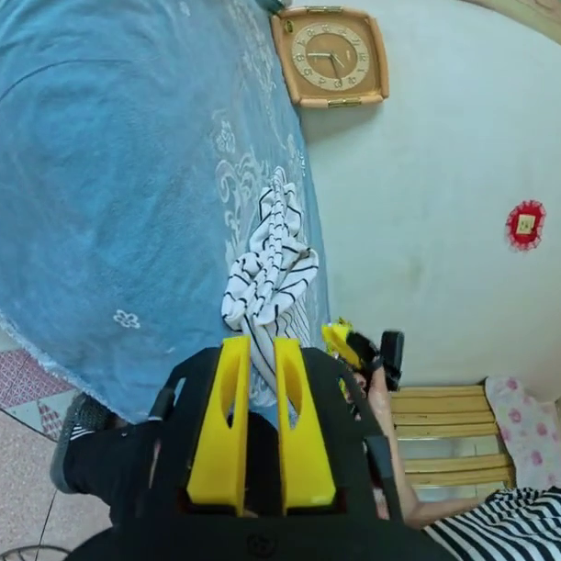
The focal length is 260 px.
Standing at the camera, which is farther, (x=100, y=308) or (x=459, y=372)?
(x=459, y=372)

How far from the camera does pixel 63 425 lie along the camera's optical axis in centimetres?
50.6

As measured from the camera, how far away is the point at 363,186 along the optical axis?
1.304 m

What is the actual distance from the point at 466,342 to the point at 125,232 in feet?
7.927

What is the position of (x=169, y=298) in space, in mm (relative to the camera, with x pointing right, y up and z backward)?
(-97, -13, -213)

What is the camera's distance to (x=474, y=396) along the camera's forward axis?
6.462 feet

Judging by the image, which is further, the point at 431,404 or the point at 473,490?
the point at 431,404

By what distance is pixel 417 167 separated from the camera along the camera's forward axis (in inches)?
46.51

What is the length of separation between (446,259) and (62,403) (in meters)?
1.988

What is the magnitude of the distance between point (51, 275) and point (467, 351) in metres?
2.574

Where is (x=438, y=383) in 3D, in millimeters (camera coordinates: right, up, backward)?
(1641, -948, -2205)

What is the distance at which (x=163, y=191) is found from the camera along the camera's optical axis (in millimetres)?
194

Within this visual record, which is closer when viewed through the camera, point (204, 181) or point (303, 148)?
point (204, 181)

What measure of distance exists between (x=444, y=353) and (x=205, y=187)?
2.376 metres

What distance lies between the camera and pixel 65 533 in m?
0.344

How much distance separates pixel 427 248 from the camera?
1.440 metres

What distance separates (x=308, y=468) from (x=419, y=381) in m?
2.740

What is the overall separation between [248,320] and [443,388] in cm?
266.6

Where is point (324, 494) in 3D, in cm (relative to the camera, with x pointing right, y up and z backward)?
(1.3, -5.4, -5.1)

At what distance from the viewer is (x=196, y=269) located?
23.3cm

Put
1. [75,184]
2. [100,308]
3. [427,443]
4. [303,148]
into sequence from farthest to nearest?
[427,443] > [303,148] > [100,308] > [75,184]

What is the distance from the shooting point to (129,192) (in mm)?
167

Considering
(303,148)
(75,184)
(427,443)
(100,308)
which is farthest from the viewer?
(427,443)
